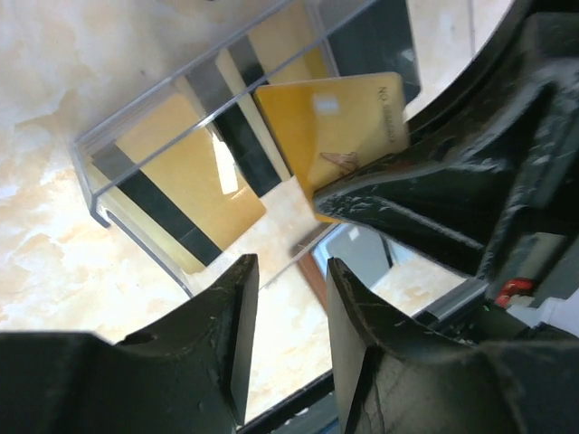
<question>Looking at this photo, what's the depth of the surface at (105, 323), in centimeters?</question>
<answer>23.1cm.</answer>
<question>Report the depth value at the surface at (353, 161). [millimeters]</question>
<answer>161mm.</answer>
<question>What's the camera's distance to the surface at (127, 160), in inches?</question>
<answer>6.8in.</answer>
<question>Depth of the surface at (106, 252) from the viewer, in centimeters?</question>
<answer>21.2cm.</answer>
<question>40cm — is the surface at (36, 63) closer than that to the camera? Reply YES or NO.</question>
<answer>YES.</answer>
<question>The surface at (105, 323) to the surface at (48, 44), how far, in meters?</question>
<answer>0.152m.</answer>
